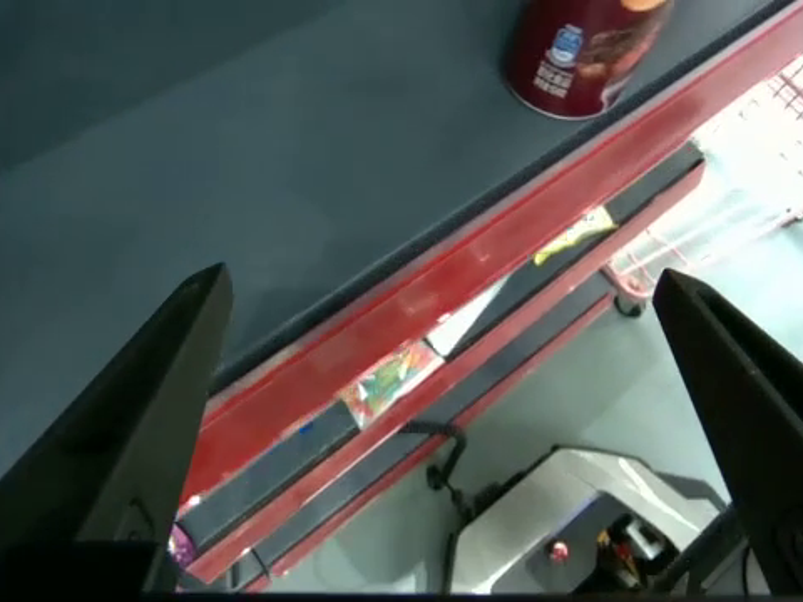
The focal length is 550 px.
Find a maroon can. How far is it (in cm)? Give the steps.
Pixel: (583, 39)
Endpoints: (509, 59), (639, 59)
Size in the image = 639 - 509 = 130 px
True size ≈ 6.0 cm
Depth = focal length · true size / size in the image = 550 · 6.0 / 130 = 25.4 cm
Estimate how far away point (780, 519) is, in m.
0.087
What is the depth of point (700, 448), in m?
1.220
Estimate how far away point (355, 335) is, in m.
0.238
